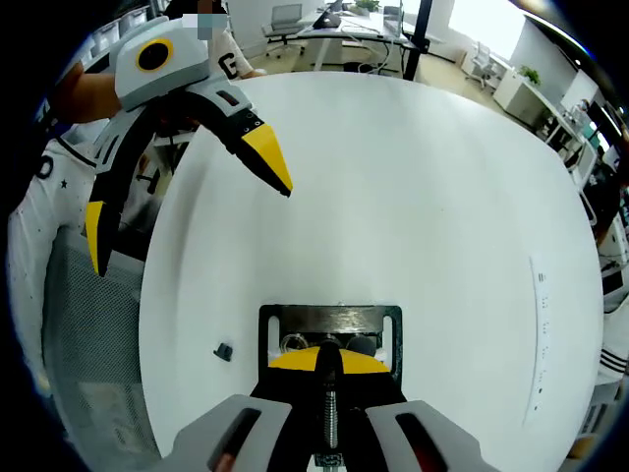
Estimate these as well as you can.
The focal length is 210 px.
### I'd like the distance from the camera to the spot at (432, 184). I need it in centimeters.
25.2cm, roughly.

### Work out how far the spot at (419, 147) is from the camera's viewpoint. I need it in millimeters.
Depth: 277mm.

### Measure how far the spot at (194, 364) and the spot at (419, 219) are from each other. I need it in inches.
Estimated: 12.3in.

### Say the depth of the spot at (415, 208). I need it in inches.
Somewhere near 9.3in.

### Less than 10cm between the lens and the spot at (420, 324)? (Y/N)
N.

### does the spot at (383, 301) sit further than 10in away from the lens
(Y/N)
N.

